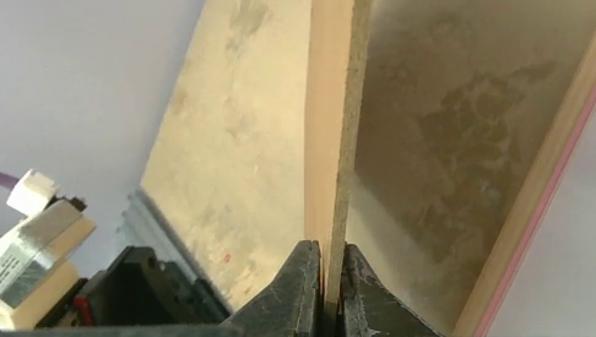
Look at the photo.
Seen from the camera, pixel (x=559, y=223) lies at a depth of 31.9 cm.
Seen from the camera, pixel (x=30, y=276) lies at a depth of 27.0 cm.
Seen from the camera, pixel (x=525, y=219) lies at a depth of 33.1 cm.
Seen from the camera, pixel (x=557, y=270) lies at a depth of 31.5 cm.
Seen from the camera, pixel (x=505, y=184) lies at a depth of 35.4 cm.
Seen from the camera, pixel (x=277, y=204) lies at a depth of 55.4 cm.
